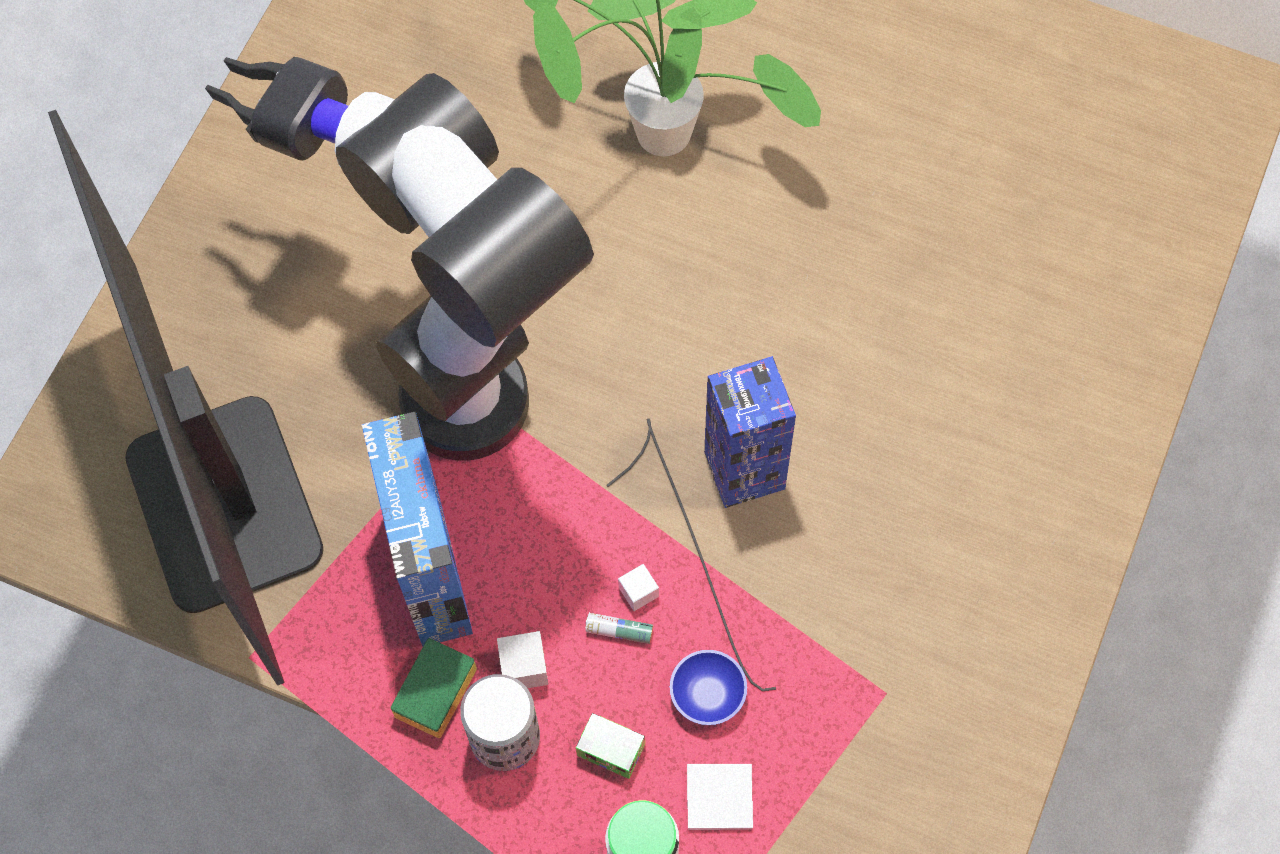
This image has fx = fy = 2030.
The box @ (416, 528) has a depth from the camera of six feet.
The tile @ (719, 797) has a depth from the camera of seven feet.
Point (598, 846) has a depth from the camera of seven feet.
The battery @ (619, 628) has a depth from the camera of seven feet.
